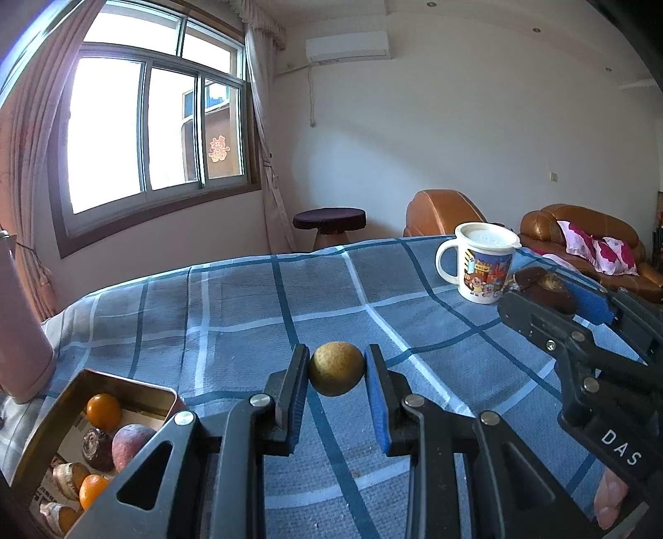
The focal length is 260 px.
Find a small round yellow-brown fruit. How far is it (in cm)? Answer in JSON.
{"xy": [337, 365], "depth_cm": 10.6}
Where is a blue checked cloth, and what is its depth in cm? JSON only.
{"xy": [208, 332], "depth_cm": 27.5}
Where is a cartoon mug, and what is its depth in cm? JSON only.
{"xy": [487, 248], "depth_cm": 27.9}
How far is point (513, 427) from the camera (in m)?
0.144
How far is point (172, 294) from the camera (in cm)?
30.6
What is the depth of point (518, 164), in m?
1.817
